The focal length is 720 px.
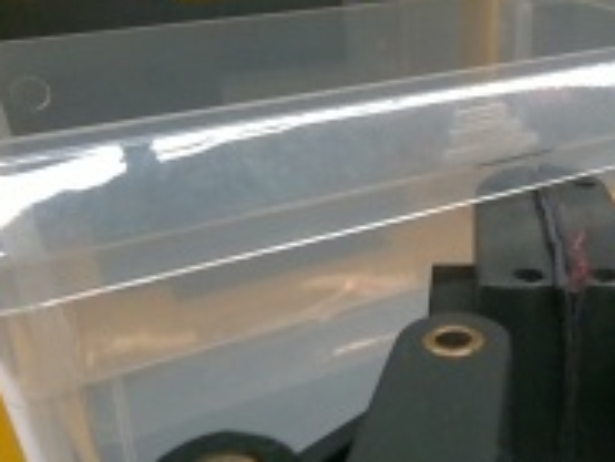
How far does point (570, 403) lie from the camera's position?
3.21 inches

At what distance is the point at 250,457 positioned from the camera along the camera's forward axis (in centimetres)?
6.4

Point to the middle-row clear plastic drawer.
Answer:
(340, 151)

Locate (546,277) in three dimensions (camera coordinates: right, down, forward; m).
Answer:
(0.028, 0.006, 0.082)

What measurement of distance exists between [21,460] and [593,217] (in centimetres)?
15.3

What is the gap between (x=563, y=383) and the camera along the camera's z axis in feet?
0.268

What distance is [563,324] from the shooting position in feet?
0.263

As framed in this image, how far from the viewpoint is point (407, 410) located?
0.065 meters

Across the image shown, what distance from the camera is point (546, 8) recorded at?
0.560 feet

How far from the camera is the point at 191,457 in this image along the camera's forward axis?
65 mm

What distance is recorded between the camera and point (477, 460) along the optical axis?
0.189ft

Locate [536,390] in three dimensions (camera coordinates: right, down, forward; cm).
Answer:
(2.7, 1.9, 8.2)
